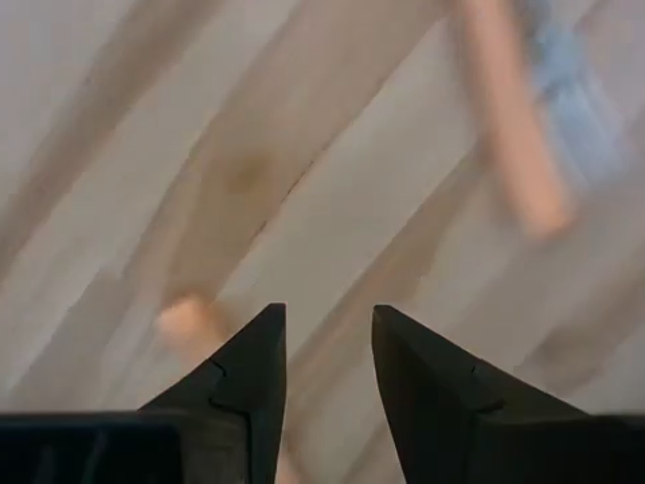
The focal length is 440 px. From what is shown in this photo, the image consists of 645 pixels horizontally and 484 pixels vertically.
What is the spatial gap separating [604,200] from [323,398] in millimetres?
156

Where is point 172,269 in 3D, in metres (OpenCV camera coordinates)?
(-0.062, 0.011, 0.174)

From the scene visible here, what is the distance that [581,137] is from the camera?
0.633 feet

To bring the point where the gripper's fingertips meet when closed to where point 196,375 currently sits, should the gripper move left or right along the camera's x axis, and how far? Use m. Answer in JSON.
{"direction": "left", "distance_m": 0.022}

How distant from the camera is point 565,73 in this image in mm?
184

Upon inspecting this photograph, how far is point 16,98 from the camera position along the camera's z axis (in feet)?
0.483

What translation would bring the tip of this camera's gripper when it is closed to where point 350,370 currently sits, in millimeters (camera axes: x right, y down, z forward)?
(10, 39, 93)

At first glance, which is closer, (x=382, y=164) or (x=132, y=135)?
(x=132, y=135)

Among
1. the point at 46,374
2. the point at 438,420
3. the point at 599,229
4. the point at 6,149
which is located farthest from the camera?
the point at 599,229

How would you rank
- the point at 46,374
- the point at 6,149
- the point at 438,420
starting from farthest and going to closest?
1. the point at 46,374
2. the point at 6,149
3. the point at 438,420

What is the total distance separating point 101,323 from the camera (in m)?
0.174

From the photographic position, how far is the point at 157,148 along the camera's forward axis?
161 millimetres

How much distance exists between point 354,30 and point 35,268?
0.505 ft

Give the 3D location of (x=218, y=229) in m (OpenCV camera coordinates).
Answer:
(-0.042, -0.005, 0.173)

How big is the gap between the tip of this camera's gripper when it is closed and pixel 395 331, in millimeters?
24

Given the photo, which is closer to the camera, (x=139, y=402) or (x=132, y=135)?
(x=132, y=135)

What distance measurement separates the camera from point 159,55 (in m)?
0.153

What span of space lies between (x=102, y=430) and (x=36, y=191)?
0.157 m

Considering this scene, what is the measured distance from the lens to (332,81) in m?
0.167

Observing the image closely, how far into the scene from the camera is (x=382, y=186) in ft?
0.596

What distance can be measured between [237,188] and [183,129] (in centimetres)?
3.0

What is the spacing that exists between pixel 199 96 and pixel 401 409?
5.08 inches

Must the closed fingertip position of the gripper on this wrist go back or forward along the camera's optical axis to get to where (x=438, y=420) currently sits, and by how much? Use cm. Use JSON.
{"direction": "back", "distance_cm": 3.9}

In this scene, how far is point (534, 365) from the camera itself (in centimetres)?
22.1

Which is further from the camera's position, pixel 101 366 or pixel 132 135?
pixel 101 366

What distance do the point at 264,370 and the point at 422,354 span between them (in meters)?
0.028

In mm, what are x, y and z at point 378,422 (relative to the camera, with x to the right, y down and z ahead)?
(27, 88, 213)
